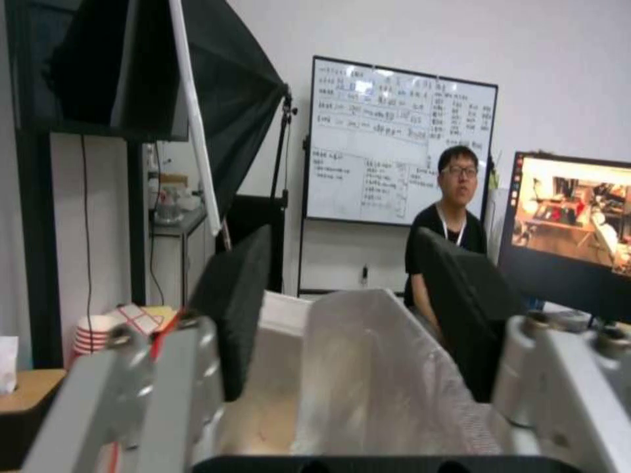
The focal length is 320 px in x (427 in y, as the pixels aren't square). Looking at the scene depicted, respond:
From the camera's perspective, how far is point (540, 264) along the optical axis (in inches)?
43.04

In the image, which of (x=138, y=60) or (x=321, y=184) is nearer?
(x=138, y=60)

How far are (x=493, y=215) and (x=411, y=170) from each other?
28.10 inches

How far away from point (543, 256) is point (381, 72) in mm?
1710

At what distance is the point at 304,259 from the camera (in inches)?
110.92

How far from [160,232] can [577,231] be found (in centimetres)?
172.9

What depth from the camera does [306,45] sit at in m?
2.468

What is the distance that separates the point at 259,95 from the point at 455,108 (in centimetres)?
194.5

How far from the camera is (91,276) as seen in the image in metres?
1.014

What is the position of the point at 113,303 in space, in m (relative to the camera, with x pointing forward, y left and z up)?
(1.165, 0.747, -0.184)

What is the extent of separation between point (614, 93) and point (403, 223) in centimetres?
208.5

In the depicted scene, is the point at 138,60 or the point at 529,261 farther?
the point at 529,261

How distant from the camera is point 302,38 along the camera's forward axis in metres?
2.459

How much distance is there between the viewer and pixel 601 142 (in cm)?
283.1

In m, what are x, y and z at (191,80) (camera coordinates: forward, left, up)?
(1.015, 0.400, 0.374)

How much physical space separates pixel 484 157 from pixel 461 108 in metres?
0.391

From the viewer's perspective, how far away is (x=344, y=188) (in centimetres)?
252.2

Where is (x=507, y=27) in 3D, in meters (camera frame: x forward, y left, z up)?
(2.618, -1.575, 1.295)

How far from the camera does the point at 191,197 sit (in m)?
2.089

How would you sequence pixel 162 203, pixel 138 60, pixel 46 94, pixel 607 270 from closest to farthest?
1. pixel 46 94
2. pixel 138 60
3. pixel 607 270
4. pixel 162 203

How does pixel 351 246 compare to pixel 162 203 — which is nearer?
pixel 162 203

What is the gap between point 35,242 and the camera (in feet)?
2.204

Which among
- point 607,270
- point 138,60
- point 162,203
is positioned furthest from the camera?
point 162,203
